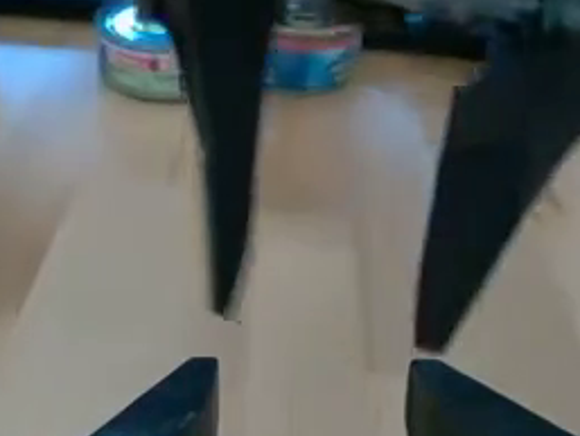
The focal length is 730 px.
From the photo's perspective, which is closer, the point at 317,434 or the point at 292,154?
the point at 317,434

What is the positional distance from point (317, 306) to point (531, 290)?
0.325 feet

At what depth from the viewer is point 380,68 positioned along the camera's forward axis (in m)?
0.490

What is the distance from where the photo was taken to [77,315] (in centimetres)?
28.7

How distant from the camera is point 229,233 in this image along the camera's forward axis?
0.515 ft

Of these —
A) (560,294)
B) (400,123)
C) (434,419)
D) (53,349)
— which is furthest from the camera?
(400,123)

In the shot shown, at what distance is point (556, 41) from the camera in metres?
0.164

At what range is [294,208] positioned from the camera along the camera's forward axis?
35.9 cm

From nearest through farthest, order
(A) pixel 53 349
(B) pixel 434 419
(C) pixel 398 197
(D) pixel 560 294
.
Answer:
(B) pixel 434 419 < (A) pixel 53 349 < (D) pixel 560 294 < (C) pixel 398 197

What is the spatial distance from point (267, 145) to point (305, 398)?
0.562ft

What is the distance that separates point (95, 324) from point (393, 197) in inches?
6.55

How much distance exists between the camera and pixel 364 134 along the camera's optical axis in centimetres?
42.2

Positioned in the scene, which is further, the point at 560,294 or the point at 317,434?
the point at 560,294

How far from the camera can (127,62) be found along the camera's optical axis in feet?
1.360

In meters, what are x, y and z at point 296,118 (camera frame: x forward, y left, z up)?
(0.427, -0.003, 0.057)

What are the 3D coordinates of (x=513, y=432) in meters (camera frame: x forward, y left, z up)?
(0.080, -0.024, -0.023)

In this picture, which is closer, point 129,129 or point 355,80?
point 129,129

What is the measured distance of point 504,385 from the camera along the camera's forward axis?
28.5 centimetres

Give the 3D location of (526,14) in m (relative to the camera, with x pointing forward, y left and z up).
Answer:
(0.166, -0.052, 0.044)

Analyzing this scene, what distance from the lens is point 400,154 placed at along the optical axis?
1.340ft

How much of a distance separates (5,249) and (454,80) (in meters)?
0.309

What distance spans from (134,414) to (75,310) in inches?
8.66

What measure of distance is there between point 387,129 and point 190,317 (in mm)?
189
